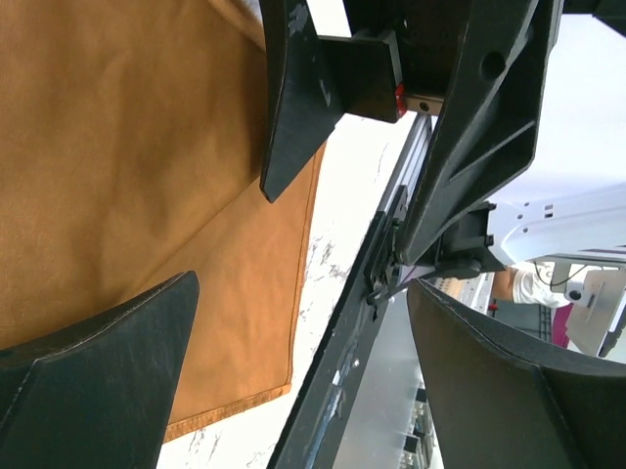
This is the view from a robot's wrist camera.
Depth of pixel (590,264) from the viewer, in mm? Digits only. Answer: 729
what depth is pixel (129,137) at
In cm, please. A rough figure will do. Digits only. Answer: 16
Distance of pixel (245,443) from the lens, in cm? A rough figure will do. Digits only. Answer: 27
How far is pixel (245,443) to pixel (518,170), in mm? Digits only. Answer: 242
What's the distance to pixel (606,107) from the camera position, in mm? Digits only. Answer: 605
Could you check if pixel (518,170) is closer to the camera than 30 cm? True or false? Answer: True
